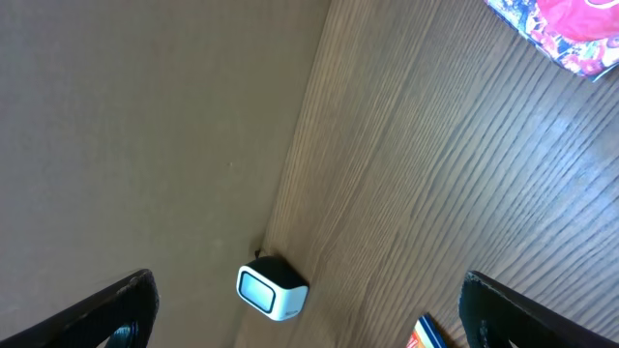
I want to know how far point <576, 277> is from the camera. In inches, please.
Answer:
approx. 11.7 in
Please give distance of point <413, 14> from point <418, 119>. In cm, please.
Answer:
approx. 12.5 cm
